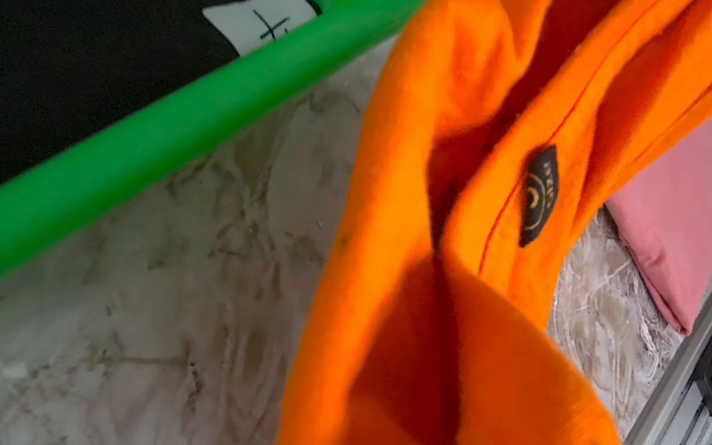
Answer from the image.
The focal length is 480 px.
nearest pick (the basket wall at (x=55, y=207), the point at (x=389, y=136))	the point at (x=389, y=136)
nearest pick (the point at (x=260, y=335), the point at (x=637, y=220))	the point at (x=260, y=335)
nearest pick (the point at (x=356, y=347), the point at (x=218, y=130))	the point at (x=356, y=347)
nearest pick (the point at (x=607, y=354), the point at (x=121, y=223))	the point at (x=121, y=223)
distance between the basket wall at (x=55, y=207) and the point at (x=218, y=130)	4.5 centimetres
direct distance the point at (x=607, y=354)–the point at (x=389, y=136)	33.4 centimetres
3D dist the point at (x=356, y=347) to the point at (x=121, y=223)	16.4 centimetres
